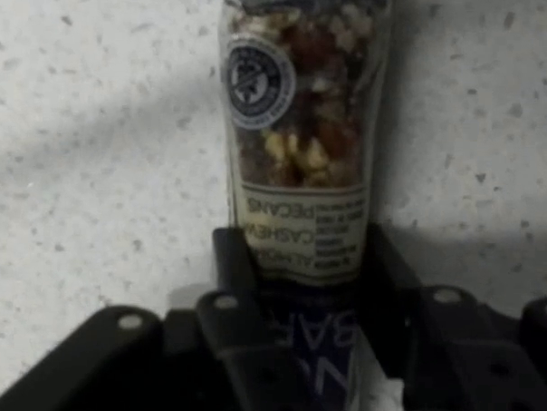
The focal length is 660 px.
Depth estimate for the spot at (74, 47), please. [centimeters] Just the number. 15.6
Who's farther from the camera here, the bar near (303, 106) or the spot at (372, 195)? spot at (372, 195)
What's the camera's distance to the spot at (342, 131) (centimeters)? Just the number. 15.0
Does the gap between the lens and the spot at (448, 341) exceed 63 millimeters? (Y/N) Y
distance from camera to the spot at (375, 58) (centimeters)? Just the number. 14.8
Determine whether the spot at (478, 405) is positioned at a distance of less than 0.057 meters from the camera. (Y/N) N
